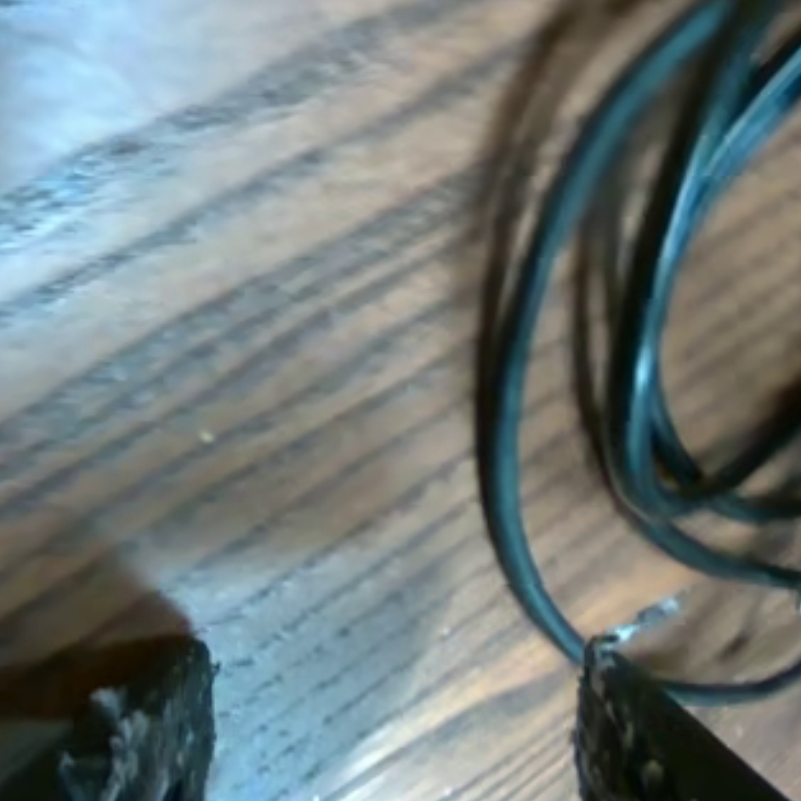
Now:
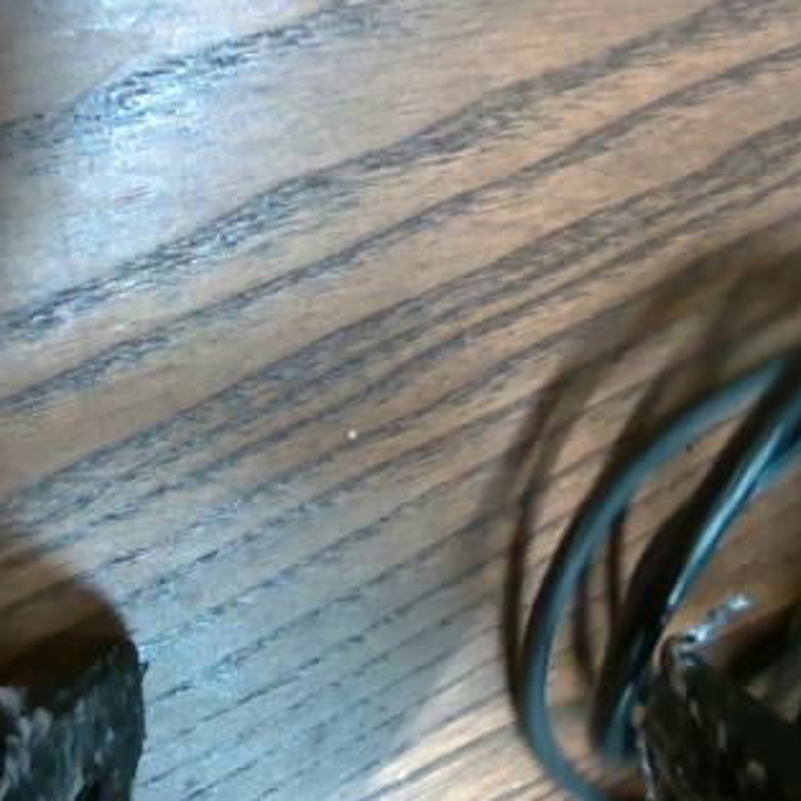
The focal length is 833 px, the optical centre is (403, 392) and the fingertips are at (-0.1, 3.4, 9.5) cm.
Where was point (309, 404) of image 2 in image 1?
[148, 406]
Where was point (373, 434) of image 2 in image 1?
[234, 434]
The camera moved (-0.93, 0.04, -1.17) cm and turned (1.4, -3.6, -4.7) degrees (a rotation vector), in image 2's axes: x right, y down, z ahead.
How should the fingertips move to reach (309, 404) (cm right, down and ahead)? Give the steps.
Same point in image 1: (148, 406)
Lens distortion: small
With the camera's turn undone = (148, 406) rotated by (-1.4, 3.6, 4.7) degrees = (203, 407)
Disparity in x = 203 - 309 = -106 px
Pixels from centre = 203 - 403 = -200 px
Depth = (focal length * move right - pixels from centre * move ahead) / disparity = (833 * (-0.93) - (-200) * (-1.17)) / (-106) = (-774.69 - 234) / (-106) = -1008.69 / (-106) = 9.5 cm
Right of the camera = (x - centre x) * depth / focal length = (309 - 403) * 9.5 / 833 = -1.1 cm
Down from the camera = (y - centre y) * depth / focal length = (404 - 392) * 9.5 / 833 = 0.1 cm
Offset = (right, down, depth) - fingertips = (-1.1, 0.1, 9.5) - (-0.1, 3.4, 9.5) = (-1.0, -3.3, 0.0) cm
Would the fingertips close on that exact spot? no
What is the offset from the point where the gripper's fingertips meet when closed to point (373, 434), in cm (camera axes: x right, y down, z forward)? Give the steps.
Same point in image 1: (234, 434)
Lens distortion: small
With the camera's turn undone = (234, 434) rotated by (-1.4, 3.6, 4.7) degrees = (284, 442)
Disparity in x = 284 - 373 = -89 px
Pixels from centre = 284 - 403 = -119 px
Depth = (focal length * move right - pixels from centre * move ahead) / disparity = (833 * (-0.93) - (-119) * (-1.17)) / (-89) = (-774.69 - 139.23) / (-89) = -913.92 / (-89) = 10.3 cm
Right of the camera = (x - centre x) * depth / focal length = (373 - 403) * 10.3 / 833 = -0.4 cm
Down from the camera = (y - centre y) * depth / focal length = (434 - 392) * 10.3 / 833 = 0.5 cm
Offset = (right, down, depth) - fingertips = (-0.4, 0.5, 10.3) - (-0.1, 3.4, 9.5) = (-0.3, -2.9, 0.8) cm
Would the fingertips close on that exact spot? no
